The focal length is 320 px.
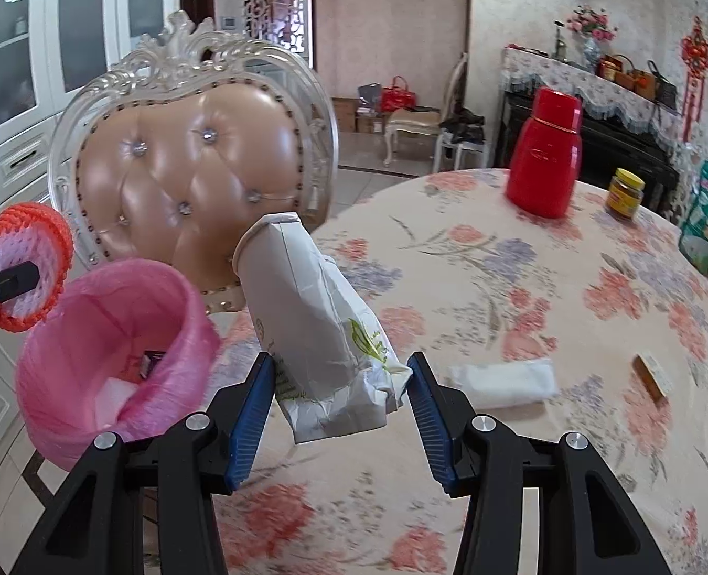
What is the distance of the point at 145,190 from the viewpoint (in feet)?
1.43

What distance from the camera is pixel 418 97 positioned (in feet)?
10.88

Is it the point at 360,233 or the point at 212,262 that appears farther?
the point at 212,262

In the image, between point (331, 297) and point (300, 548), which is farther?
point (300, 548)

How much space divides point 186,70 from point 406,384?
58.1 cm

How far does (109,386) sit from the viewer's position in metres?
0.32

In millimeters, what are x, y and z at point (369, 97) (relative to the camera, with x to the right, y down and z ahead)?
(212, -2272, 3393)

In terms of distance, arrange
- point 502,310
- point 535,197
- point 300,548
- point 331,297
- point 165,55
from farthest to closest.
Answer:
point 535,197, point 165,55, point 502,310, point 300,548, point 331,297

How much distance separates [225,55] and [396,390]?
0.57 metres

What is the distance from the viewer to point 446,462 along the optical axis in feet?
0.23

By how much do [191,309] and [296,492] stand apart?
0.595 ft

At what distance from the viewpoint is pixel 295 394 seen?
103mm

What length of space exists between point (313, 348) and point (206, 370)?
20.6 cm

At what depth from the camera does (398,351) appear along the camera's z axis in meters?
0.30

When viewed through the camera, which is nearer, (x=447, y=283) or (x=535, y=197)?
(x=447, y=283)

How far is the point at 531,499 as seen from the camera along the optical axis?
180mm

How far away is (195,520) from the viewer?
4.4 cm

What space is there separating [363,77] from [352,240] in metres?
3.85

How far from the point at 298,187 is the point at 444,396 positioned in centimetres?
50.5

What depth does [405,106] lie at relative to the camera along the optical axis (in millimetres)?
3265

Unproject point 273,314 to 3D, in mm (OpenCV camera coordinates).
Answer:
(-28, 10, 111)

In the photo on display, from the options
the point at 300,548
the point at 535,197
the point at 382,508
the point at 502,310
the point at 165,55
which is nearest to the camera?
the point at 300,548

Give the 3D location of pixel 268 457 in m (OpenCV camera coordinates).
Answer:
(-0.063, 0.128, 0.214)
